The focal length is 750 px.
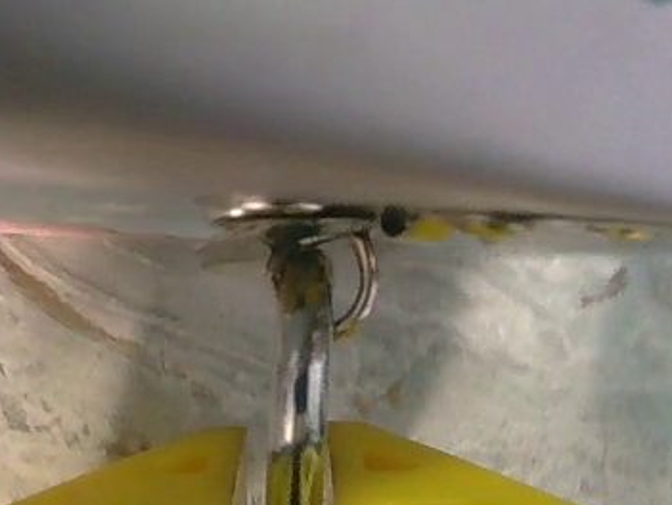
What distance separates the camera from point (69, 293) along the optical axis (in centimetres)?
9.2

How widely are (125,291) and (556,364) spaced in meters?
0.104

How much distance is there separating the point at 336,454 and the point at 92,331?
0.035 m

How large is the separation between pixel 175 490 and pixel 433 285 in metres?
0.077

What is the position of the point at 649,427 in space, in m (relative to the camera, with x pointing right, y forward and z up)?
(0.077, 0.197, -0.043)

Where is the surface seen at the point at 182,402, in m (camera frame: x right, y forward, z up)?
(-0.021, 0.103, -0.020)

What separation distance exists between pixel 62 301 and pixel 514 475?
3.99 inches

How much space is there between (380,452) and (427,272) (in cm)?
6.2

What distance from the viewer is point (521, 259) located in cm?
16.2

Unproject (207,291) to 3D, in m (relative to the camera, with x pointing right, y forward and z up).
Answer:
(-0.018, 0.106, -0.005)

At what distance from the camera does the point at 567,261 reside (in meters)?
0.174

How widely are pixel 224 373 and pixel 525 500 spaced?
0.048 metres

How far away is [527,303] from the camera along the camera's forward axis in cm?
16.2

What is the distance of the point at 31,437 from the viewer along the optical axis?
0.290ft

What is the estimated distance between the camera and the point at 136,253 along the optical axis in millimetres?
98

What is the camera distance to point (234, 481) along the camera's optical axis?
77mm

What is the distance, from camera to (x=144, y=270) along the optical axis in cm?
9.9

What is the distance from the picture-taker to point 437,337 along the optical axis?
14.1 centimetres
